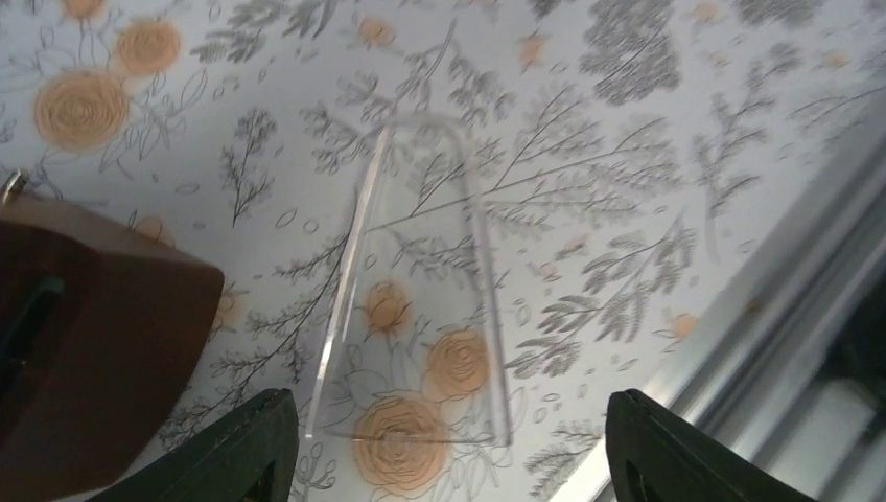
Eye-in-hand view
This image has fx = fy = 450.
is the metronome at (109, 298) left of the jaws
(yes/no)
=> yes
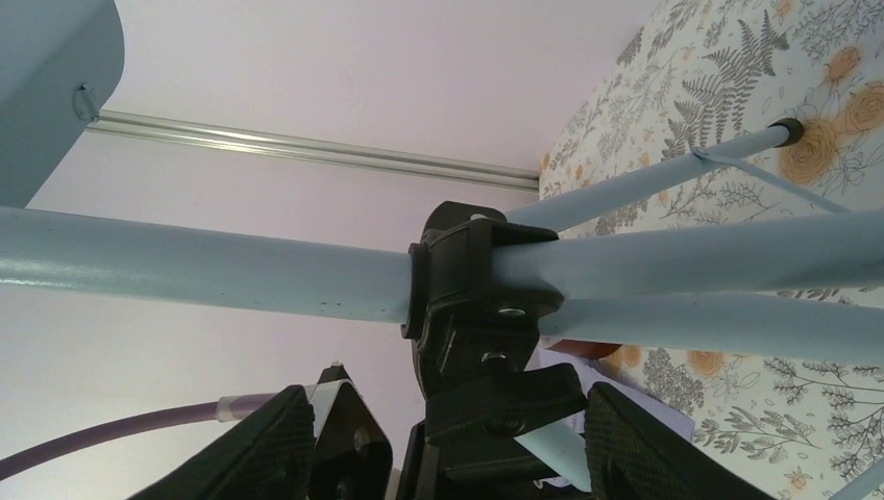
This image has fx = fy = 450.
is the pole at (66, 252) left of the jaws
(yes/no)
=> yes
